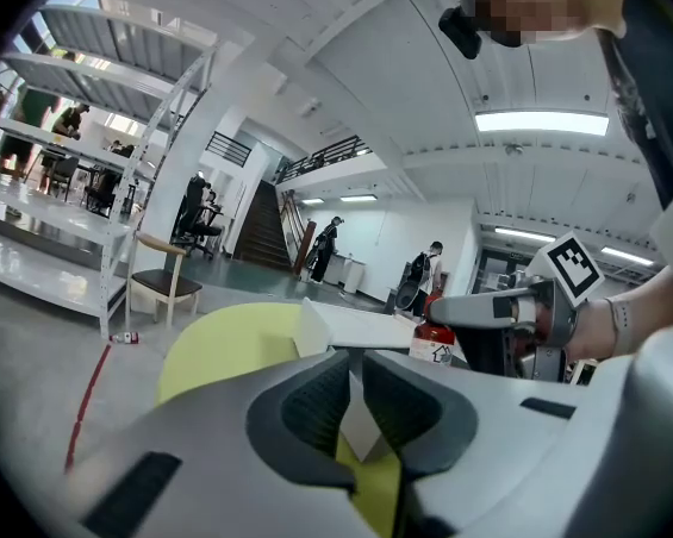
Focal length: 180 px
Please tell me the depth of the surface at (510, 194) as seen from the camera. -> ~2.07m
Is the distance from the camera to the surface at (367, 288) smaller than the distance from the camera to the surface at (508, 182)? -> no
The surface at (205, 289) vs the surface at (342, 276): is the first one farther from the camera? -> no
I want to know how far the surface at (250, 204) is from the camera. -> ~3.17m
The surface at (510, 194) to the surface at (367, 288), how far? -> ~3.36m
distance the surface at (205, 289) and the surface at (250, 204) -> ~2.27m
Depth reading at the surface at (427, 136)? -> ~1.88m
